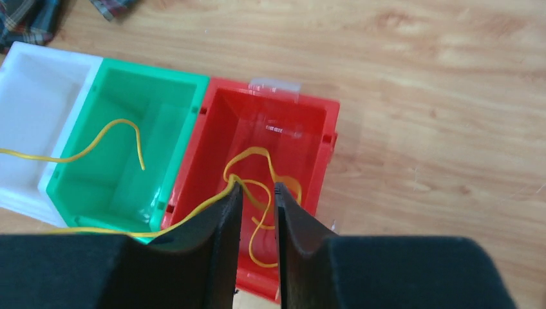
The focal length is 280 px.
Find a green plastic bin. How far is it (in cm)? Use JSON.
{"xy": [107, 194], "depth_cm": 31.3}
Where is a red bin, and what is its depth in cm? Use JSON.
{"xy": [273, 119], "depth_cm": 29.2}
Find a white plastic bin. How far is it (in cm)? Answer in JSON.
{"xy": [46, 74], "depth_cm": 33.4}
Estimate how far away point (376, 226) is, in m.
0.28
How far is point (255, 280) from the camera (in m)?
0.24
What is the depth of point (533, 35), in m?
0.30
